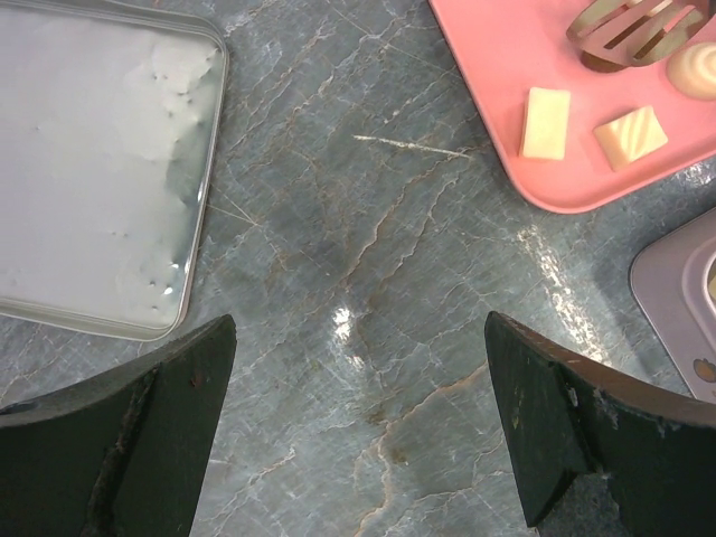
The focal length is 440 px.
Q: Hey, is the silver container near 113,86 within 0.5 meters of your fingertips right now? Answer in JSON.
A: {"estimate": true}
Q: The smooth pink tray near 510,47 is on the left or the right of the end effector? Answer in JSON.
A: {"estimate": "right"}
Q: How much farther forward along the gripper's pointing direction is the smooth pink tray near 510,47 than the fingertips, in meters? Roughly is fine. Answer in JSON.
A: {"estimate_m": 0.17}
